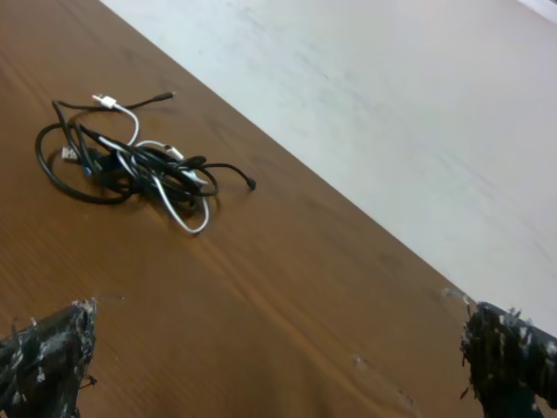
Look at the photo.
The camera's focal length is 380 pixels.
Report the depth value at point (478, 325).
about 9.2 centimeters
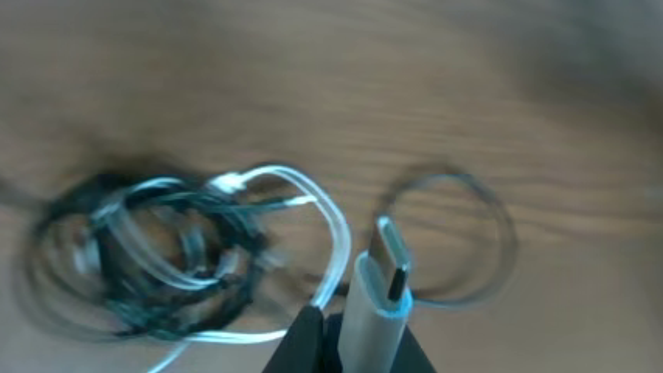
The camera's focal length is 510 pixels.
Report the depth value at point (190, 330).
about 31.6 centimeters
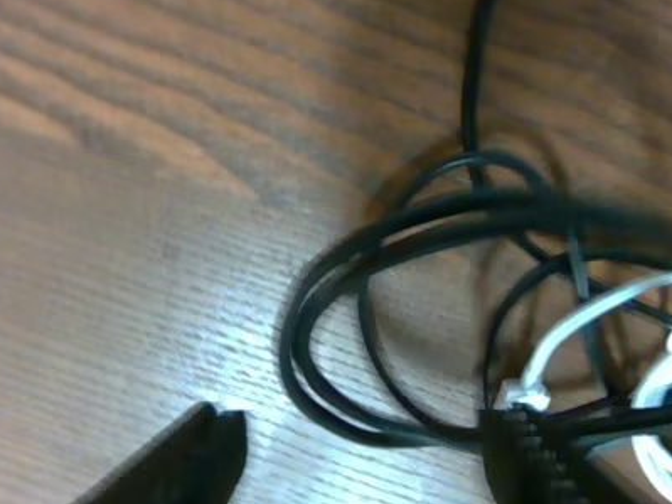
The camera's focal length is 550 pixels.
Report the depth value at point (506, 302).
about 17.9 centimeters
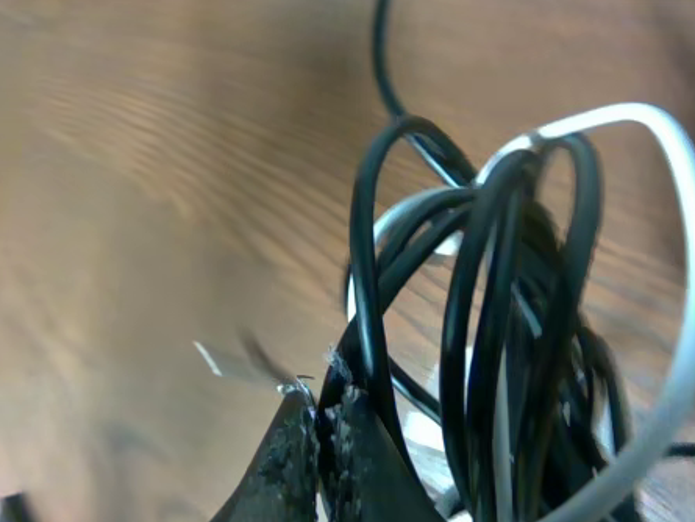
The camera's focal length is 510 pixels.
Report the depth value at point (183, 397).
about 39.5 centimeters
